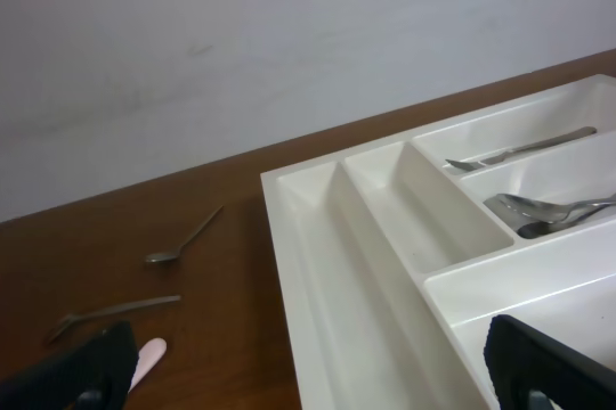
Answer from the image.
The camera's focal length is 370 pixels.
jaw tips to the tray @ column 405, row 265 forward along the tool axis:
5.8 inches.
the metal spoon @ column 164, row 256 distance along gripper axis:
10.9 inches.
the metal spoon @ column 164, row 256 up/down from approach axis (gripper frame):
Down: 6.4 inches.
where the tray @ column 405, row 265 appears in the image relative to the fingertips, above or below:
Above.
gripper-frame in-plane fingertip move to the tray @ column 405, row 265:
Right: 2.6 inches, then down: 3.2 inches.
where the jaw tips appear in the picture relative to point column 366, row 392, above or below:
Above.
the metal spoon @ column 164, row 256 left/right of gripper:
Left.
